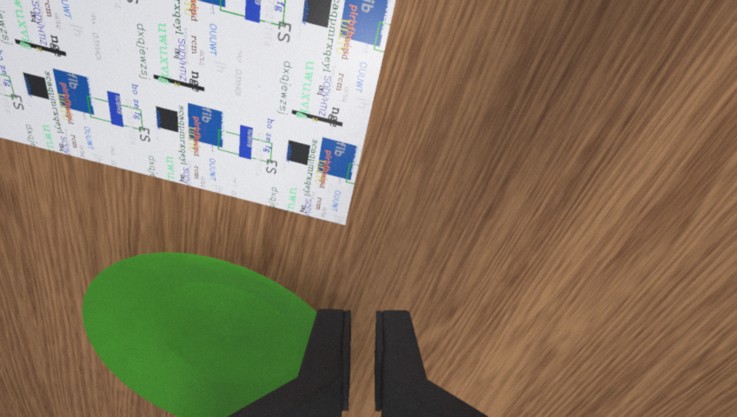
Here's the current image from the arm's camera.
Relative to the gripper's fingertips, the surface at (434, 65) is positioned 3.4 centimeters to the right, 6.9 centimeters up and 11.7 centimeters forward.
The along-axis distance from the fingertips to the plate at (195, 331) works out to 17.4 centimeters.
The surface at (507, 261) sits 27.1 centimeters from the camera.
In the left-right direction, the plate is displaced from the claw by 13.6 centimeters to the left.
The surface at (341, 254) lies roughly 15.6 centimeters from the fingertips.
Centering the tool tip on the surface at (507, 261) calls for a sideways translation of 8.9 centimeters to the right.
